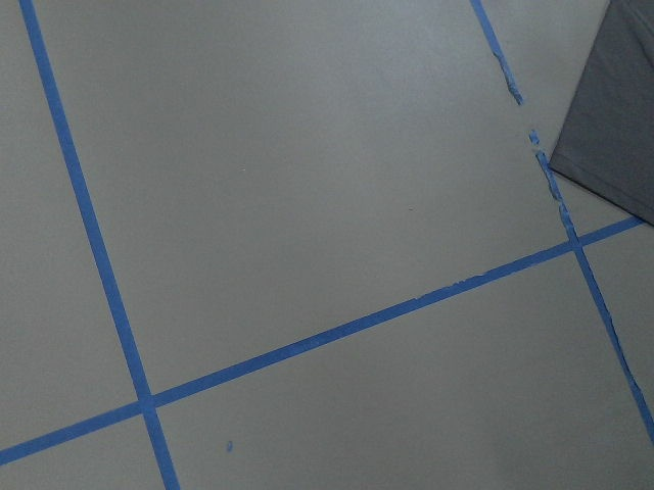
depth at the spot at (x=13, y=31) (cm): 39.4
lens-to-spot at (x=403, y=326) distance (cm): 41.1
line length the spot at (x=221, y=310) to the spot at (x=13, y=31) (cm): 29.2
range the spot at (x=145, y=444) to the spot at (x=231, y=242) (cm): 17.0
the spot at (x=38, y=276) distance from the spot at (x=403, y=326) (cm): 29.7
